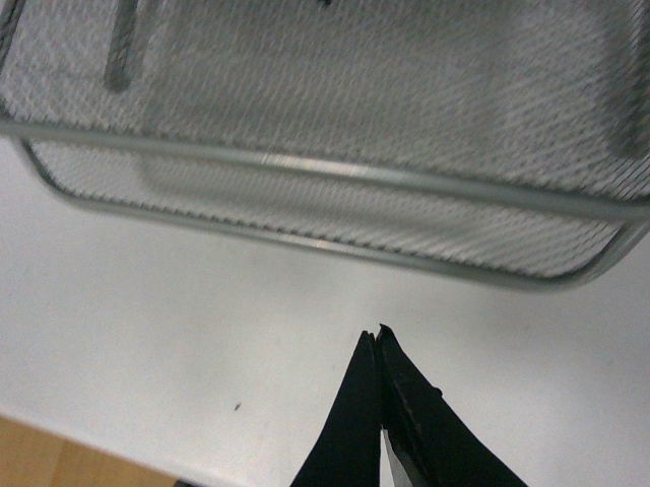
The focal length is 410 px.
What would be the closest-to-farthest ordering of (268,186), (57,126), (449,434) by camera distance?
(449,434)
(57,126)
(268,186)

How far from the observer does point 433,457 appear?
6.3cm

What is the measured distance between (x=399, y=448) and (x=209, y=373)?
14.4cm

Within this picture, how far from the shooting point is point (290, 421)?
190 mm

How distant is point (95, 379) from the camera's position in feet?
0.701

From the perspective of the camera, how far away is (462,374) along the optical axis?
0.178 metres

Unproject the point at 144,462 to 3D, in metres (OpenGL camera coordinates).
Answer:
(-0.091, -0.108, -0.202)

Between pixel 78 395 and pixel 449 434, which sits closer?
pixel 449 434

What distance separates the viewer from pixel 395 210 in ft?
0.638

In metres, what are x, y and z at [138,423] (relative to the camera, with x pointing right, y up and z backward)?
(-0.096, -0.090, -0.205)

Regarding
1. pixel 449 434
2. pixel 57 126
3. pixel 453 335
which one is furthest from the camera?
pixel 453 335

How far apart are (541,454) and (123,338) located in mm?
207

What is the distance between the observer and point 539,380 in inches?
6.74

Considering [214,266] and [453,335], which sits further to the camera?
[214,266]

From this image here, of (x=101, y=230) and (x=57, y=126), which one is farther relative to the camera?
(x=101, y=230)

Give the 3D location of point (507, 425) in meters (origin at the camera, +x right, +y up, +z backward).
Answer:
(0.078, -0.076, -0.171)

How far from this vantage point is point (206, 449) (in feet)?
0.643

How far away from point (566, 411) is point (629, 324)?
45 millimetres

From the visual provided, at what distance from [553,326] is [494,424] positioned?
0.049 metres

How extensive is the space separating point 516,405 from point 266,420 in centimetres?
11.3

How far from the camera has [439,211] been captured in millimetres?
190

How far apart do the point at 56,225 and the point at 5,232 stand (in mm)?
36

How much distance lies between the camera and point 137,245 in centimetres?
22.1
